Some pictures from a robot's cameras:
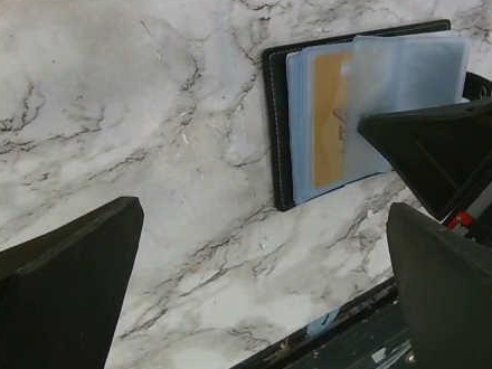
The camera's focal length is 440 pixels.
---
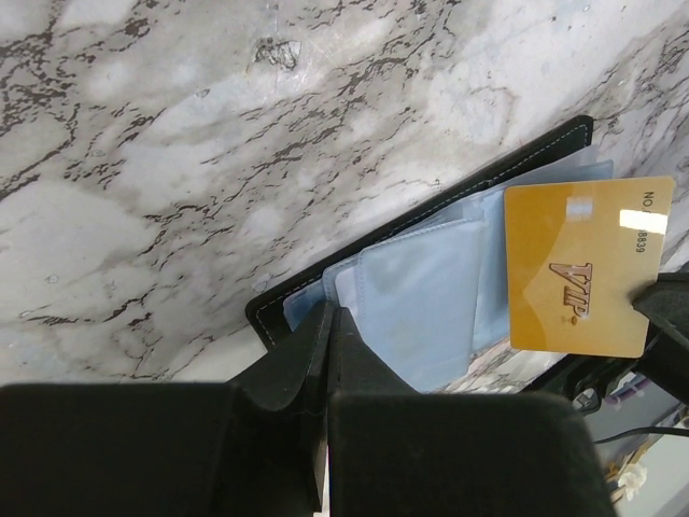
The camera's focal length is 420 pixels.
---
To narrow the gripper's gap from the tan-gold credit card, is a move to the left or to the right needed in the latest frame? right
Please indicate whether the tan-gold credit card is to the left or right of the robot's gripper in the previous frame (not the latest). right
